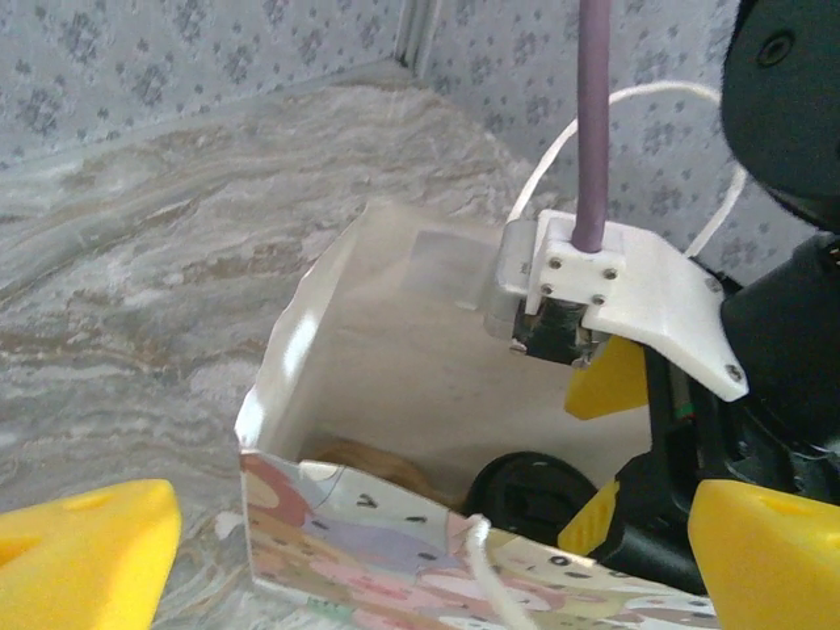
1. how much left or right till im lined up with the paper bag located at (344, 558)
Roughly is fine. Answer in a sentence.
My estimate is 4cm to the left.
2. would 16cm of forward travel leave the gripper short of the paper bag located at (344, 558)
No.
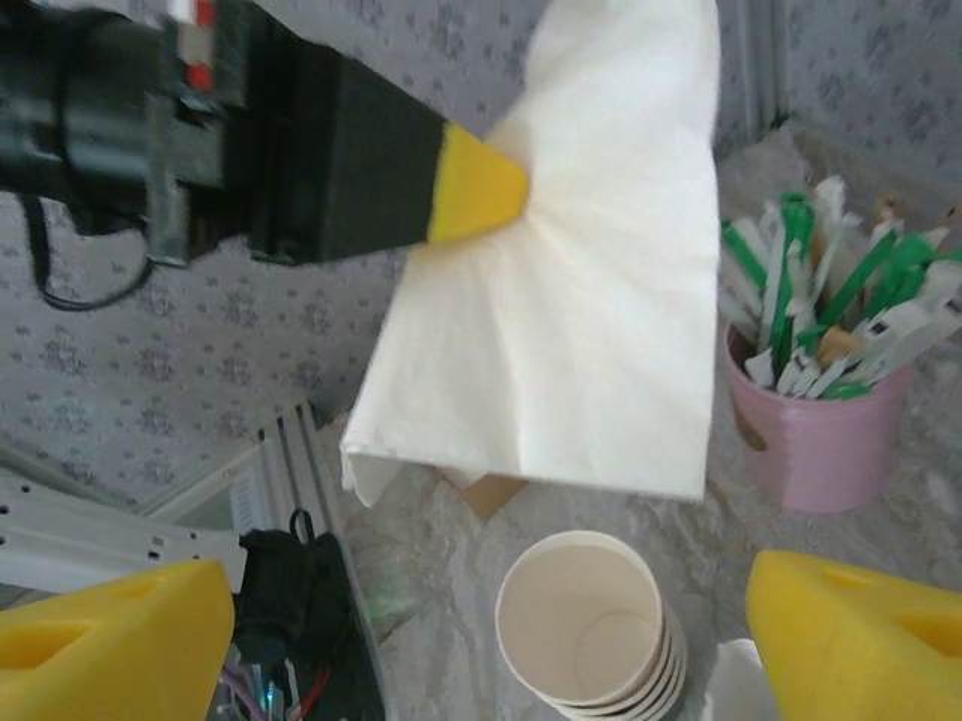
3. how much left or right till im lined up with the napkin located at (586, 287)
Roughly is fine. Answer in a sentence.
My estimate is 3cm to the right.
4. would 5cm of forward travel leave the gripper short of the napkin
Yes.
